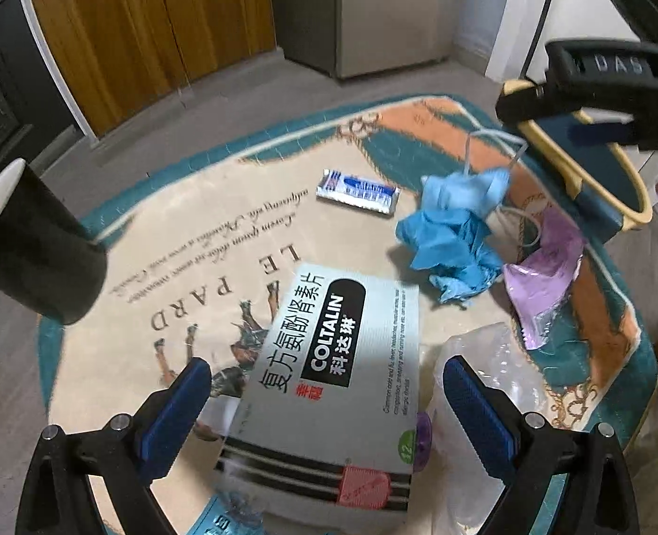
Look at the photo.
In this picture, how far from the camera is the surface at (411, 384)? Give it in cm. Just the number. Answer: 10.9
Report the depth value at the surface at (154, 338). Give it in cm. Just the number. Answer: 16.0
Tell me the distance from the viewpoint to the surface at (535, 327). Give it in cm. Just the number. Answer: 14.9
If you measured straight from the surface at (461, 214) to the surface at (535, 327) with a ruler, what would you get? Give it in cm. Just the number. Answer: 9.0
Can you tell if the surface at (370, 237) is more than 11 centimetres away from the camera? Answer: yes
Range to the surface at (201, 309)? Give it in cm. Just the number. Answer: 17.0
